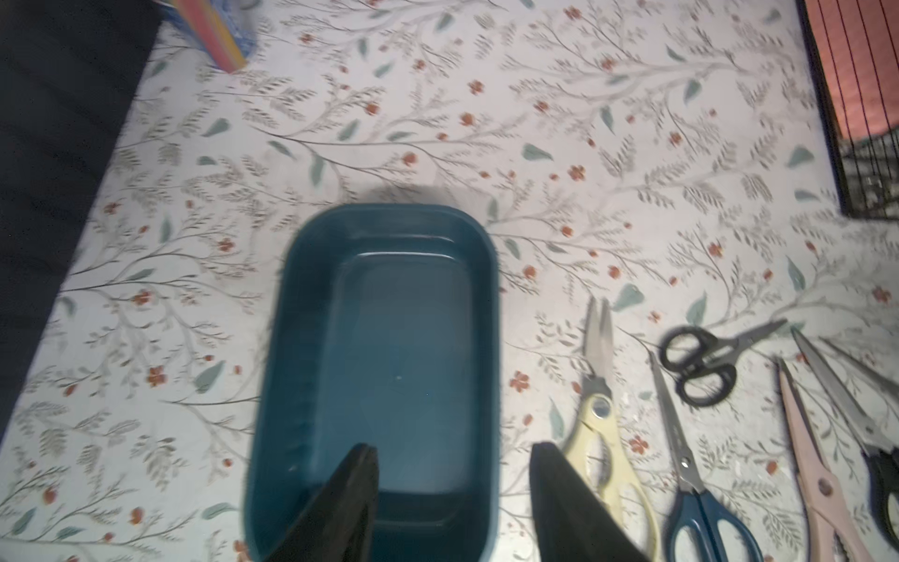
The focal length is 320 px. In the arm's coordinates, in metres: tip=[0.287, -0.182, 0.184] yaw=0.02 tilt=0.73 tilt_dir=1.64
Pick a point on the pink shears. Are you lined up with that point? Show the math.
Pink shears: pixel (813, 462)
Where the gripper would land if lowered straight down: (458, 402)
Offset right in the image ~ 0.275 m
Offset up in the image ~ -0.041 m
Image right, in the arm's axes = (cos(yaw), sin(yaw)) = (cos(0.02), sin(0.02)) = (1.000, 0.020)
Image up, in the arm's axes = (-sin(yaw), cos(yaw)) = (-0.020, 1.000)
Move = offset right * image right + offset up * image up = 0.275 * (1.000, 0.020) + (-0.041) * (-0.020, 1.000) = (0.276, -0.036) m
New position = tip + move = (0.287, -0.182) + (0.276, -0.036) = (0.563, -0.218) m
Distance to move = sqrt(0.276**2 + (-0.036)**2) = 0.278 m
Lined up (within 0.02 m)? 0.278 >= 0.02, so no
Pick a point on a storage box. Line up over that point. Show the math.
Storage box: pixel (307, 364)
Where the gripper would land if lowered straight down: (458, 402)
Offset right in the image ~ -0.124 m
Offset up in the image ~ 0.028 m
Image right, in the arm's axes = (cos(yaw), sin(yaw)) = (cos(0.02), sin(0.02)) = (1.000, 0.020)
Image up, in the arm's axes = (-sin(yaw), cos(yaw)) = (-0.020, 1.000)
Move = offset right * image right + offset up * image up = -0.124 * (1.000, 0.020) + 0.028 * (-0.020, 1.000) = (-0.125, 0.026) m
New position = tip + move = (0.287, -0.182) + (-0.125, 0.026) = (0.162, -0.156) m
Distance to move = sqrt((-0.125)**2 + 0.026**2) = 0.128 m
Already lined up (within 0.02 m)? 0.128 >= 0.02, so no
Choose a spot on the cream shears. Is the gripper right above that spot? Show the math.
Cream shears: pixel (600, 422)
Where the gripper would land if lowered straight down: (458, 402)
Offset right in the image ~ 0.116 m
Offset up in the image ~ -0.014 m
Image right, in the arm's axes = (cos(yaw), sin(yaw)) = (cos(0.02), sin(0.02)) = (1.000, 0.020)
Image up, in the arm's axes = (-sin(yaw), cos(yaw)) = (-0.020, 1.000)
Move = offset right * image right + offset up * image up = 0.116 * (1.000, 0.020) + (-0.014) * (-0.020, 1.000) = (0.116, -0.012) m
New position = tip + move = (0.287, -0.182) + (0.116, -0.012) = (0.403, -0.194) m
Distance to move = sqrt(0.116**2 + (-0.012)**2) = 0.117 m
Lined up (within 0.02 m)? 0.117 >= 0.02, so no
